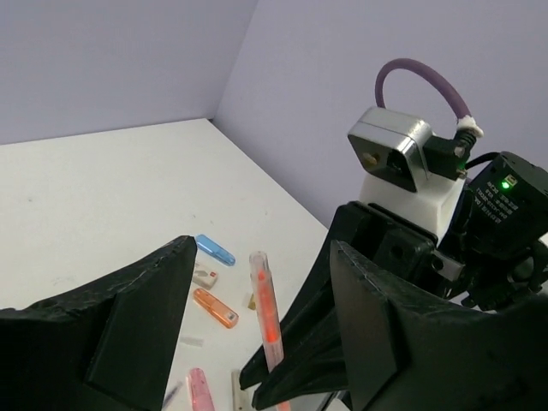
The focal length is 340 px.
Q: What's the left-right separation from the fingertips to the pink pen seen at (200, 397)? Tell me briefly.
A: It comes to 9.1 cm to the left.
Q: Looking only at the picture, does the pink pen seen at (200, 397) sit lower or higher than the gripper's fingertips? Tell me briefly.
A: The pink pen seen at (200, 397) is lower in the picture.
